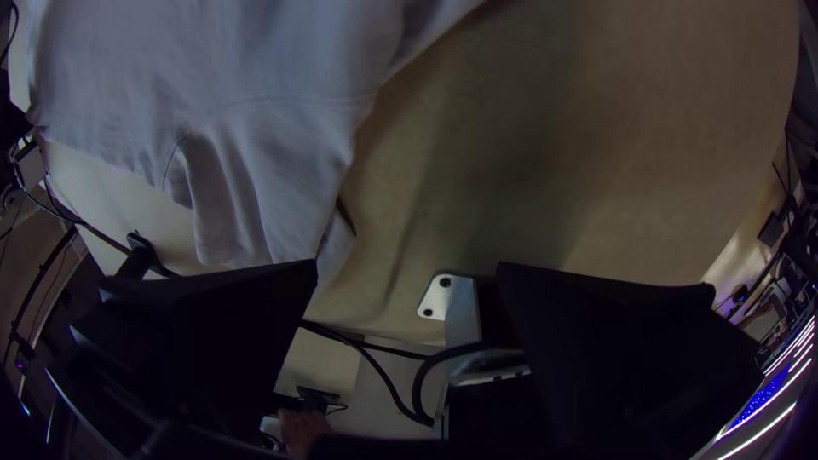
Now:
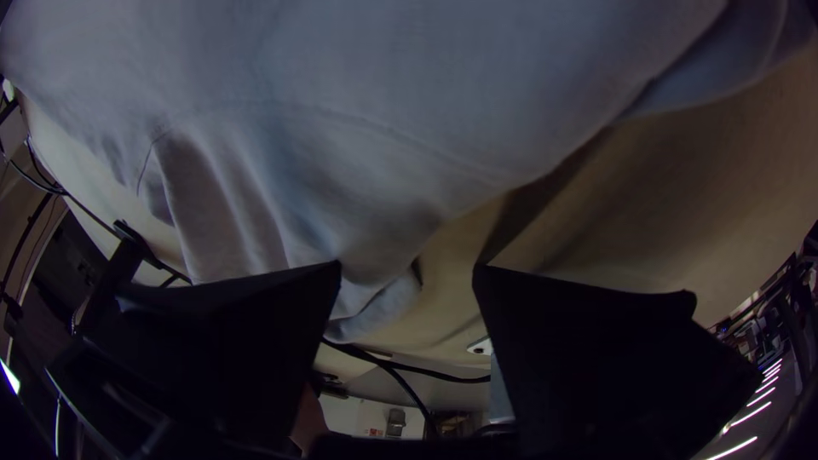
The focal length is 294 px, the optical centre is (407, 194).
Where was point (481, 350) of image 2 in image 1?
[430, 312]
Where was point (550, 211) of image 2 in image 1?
[394, 134]
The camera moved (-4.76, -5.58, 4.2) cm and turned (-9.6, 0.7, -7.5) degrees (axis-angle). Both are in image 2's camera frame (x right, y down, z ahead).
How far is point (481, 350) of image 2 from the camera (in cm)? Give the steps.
In image 1: (430, 312)
Lens distortion: too large to triangulate
Depth by eye ≈ 18.1 cm
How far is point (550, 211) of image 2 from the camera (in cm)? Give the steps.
In image 1: (394, 134)
Lens distortion: too large to triangulate
Depth by eye ≈ 8.5 cm
